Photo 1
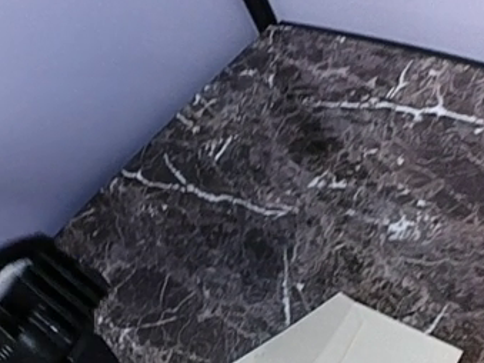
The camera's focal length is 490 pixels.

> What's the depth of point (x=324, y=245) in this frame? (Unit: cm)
48.0 centimetres, roughly.
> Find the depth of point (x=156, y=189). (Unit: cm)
Roughly 63.4 centimetres from the viewpoint.
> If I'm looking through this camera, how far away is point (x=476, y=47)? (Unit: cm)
About 55.9 centimetres from the camera.
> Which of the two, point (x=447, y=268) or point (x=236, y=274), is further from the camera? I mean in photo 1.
Point (x=236, y=274), it's more distant.
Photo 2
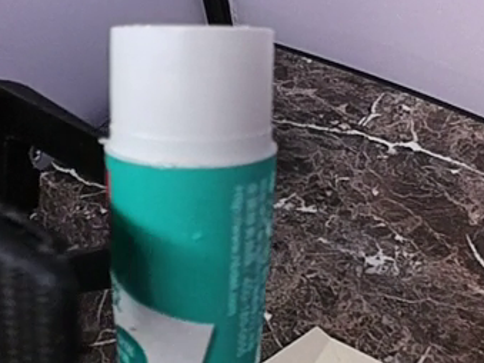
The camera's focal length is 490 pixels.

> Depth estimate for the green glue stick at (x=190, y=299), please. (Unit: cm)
The camera is 6.2 centimetres from the green glue stick at (x=190, y=299).
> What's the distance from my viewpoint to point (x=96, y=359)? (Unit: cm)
Maybe 39.3 centimetres.
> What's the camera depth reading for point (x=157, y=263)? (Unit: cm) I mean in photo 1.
About 54.8 centimetres.
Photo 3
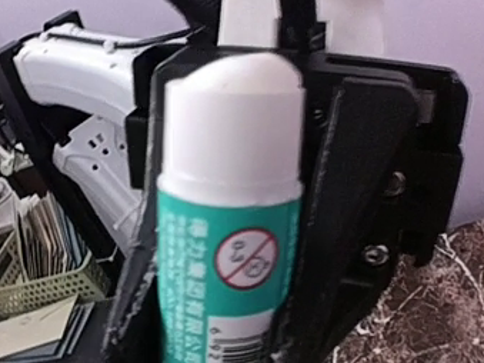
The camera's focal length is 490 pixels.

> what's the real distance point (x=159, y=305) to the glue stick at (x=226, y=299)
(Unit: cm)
About 1.5 centimetres, straight-line.
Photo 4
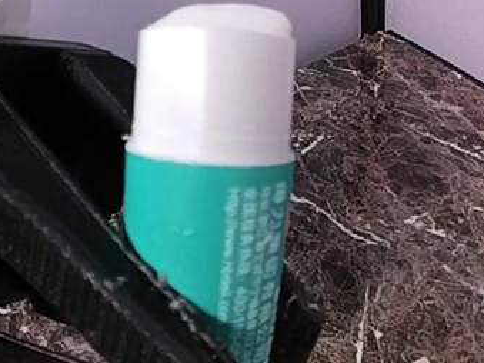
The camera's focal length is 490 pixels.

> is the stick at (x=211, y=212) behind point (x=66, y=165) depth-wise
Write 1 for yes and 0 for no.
0
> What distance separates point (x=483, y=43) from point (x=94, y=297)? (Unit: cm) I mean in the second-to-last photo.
The distance is about 68.2 centimetres.
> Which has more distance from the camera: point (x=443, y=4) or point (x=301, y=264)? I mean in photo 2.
Looks like point (x=443, y=4).
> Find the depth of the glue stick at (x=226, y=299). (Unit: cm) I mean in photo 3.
Roughly 7.4 centimetres.
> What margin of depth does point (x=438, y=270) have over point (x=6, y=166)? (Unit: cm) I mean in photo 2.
Roughly 29.3 centimetres.
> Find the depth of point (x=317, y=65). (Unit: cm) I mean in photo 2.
I'd estimate 66.2 centimetres.
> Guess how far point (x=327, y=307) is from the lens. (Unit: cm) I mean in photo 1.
The depth is 42.5 centimetres.
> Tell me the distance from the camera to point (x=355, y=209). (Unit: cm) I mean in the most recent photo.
48.2 centimetres or so.
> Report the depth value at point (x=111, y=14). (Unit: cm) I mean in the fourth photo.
About 50.8 centimetres from the camera.
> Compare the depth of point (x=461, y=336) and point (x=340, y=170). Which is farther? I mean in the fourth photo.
Probably point (x=340, y=170).
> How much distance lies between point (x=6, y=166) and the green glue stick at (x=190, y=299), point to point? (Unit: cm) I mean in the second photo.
The distance is about 8.5 centimetres.
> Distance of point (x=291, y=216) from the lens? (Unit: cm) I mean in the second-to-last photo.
It's about 7.6 centimetres away.
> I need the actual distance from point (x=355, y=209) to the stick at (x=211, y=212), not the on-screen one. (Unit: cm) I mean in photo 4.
Around 44.1 centimetres.
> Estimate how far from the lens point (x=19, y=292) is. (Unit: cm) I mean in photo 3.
Depth: 79.0 centimetres.
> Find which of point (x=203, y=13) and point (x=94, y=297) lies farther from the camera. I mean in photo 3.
I think point (x=94, y=297).
